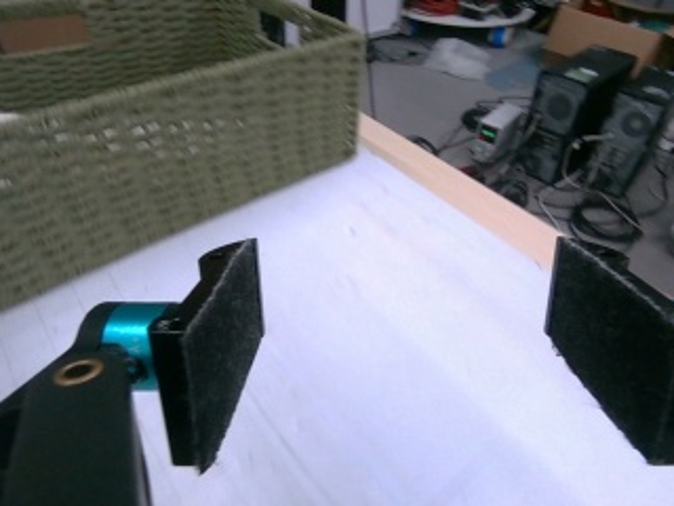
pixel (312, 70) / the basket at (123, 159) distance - 15.7 cm.
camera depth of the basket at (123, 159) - 30.6 cm.
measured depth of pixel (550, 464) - 23.8 cm.
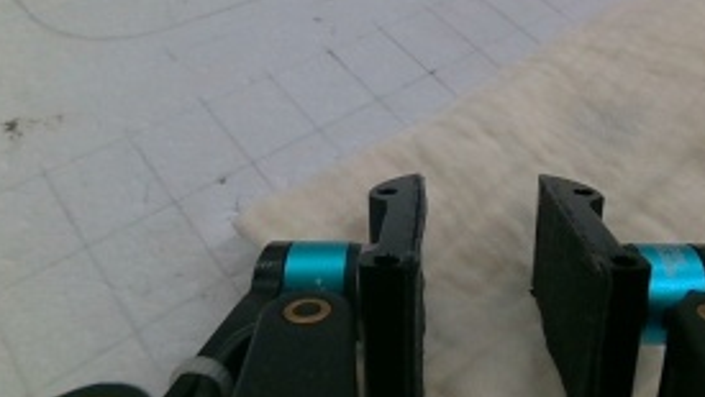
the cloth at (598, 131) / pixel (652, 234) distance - 4.0 cm.
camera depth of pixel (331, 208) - 11.7 cm.
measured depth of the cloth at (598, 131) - 14.3 cm.
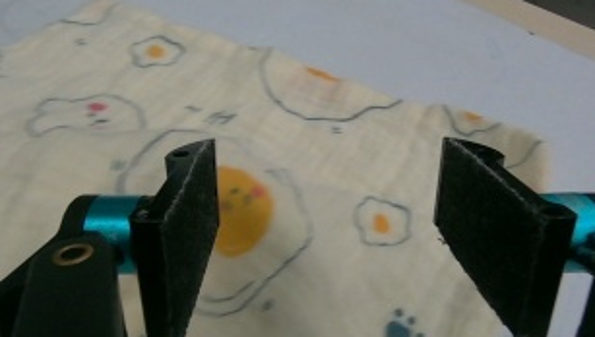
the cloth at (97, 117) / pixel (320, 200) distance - 12.1 cm.
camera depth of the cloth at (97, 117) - 21.2 cm.
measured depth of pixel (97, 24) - 25.4 cm.
